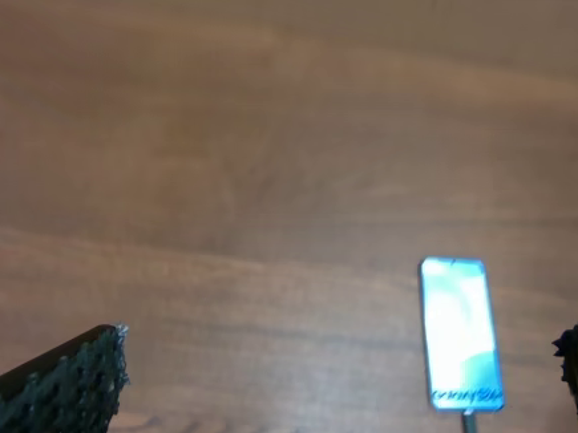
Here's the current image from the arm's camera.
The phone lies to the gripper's right.
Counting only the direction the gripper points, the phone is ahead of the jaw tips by 10.6 inches.
